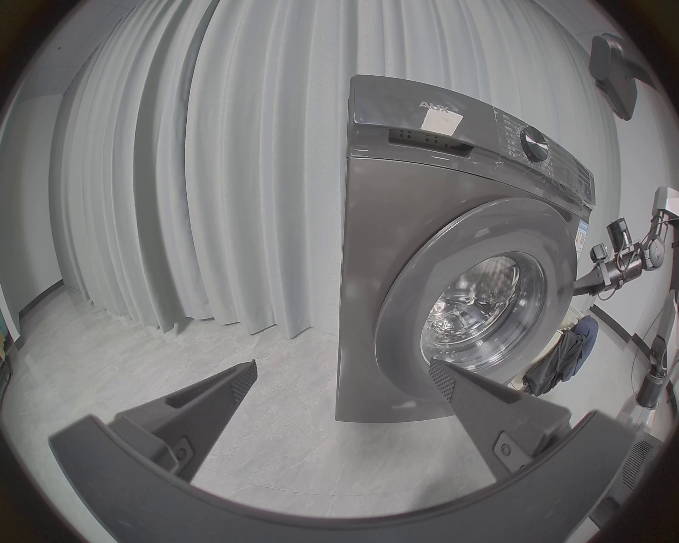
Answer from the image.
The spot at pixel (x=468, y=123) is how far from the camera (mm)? I'd say 173 millimeters.
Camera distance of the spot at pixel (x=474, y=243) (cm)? Depth: 22.5 centimeters.
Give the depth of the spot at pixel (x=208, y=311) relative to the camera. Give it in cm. Close to 87.0 centimeters.
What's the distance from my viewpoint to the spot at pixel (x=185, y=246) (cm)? The camera is 70.1 centimeters from the spot at pixel (x=185, y=246).
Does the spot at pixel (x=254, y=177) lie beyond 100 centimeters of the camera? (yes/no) no
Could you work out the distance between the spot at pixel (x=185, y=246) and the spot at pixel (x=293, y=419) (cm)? Estimated: 85.7 centimeters.
